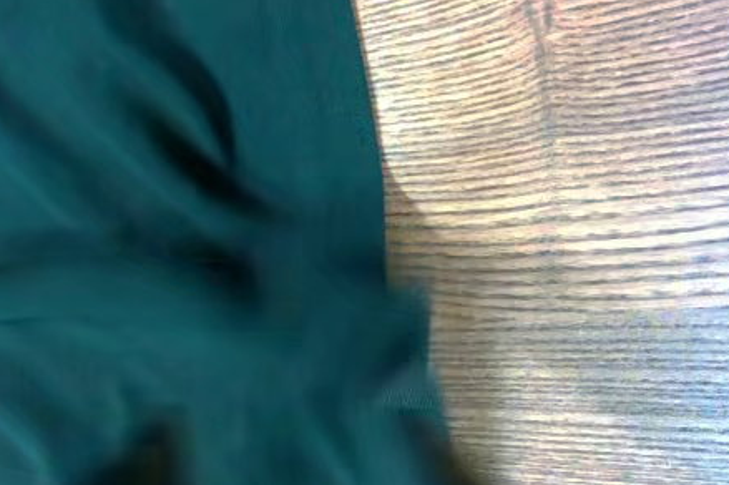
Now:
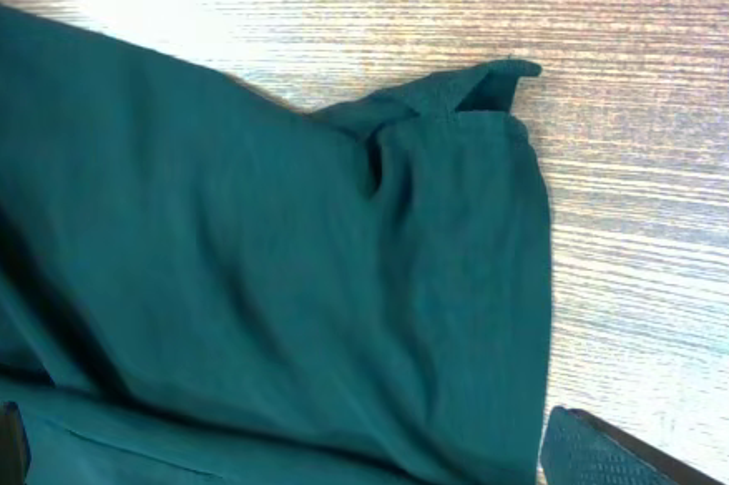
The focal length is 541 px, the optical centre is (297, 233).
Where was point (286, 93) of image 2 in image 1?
out of view
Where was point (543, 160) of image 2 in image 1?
out of view
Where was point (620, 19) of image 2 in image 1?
out of view
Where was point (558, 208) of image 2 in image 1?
out of view
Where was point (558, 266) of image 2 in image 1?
out of view
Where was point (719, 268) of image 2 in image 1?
out of view
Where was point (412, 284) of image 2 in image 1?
out of view
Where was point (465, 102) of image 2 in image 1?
out of view
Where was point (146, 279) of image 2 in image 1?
out of view
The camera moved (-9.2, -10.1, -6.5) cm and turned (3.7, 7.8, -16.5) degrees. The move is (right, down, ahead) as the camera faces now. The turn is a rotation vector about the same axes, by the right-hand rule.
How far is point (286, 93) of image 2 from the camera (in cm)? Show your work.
Match in image 1: out of view, so can't triangulate
Depth ~ 25.0 cm
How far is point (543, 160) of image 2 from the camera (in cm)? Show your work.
Match in image 1: out of view, so can't triangulate
Depth ~ 22.0 cm
